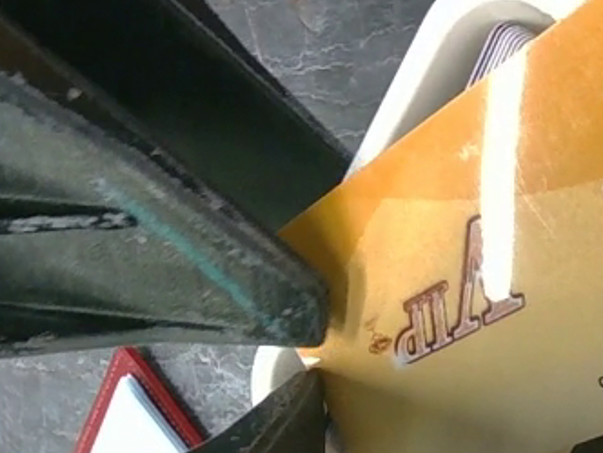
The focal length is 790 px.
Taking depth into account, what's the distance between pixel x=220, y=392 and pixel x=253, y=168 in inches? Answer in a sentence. Measured point to point, pixel x=220, y=392 and pixel x=253, y=168 are 4.7 inches apart.
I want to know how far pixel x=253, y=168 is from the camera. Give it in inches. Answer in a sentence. The camera's distance to pixel x=253, y=168 comes out to 6.5 inches.
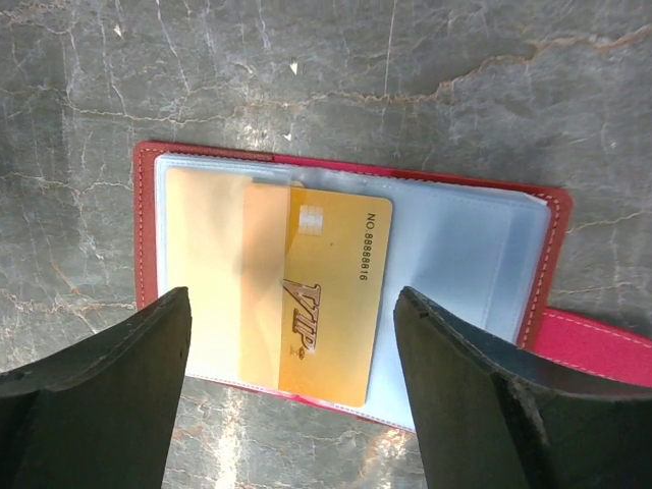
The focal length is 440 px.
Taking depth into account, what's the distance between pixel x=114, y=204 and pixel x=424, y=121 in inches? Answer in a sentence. Measured point to point, pixel x=114, y=204 and pixel x=424, y=121 are 5.2 inches apart.
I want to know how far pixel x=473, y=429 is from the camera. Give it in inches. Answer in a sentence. The camera's distance to pixel x=473, y=429 comes out to 3.4 inches.
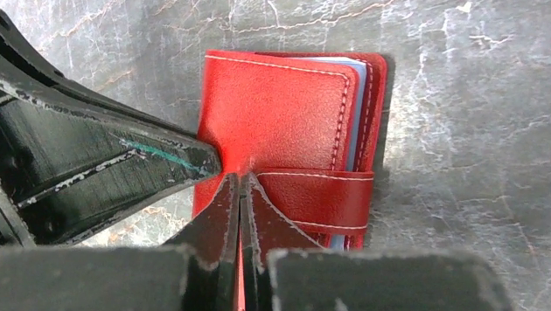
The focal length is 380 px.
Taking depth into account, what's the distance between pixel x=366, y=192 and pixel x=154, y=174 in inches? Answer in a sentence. Measured point to point, pixel x=366, y=192 and pixel x=154, y=174 are 3.3 inches apart.
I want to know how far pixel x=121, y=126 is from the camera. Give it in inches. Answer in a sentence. The camera's distance to pixel x=121, y=126 comes out to 5.7 inches.
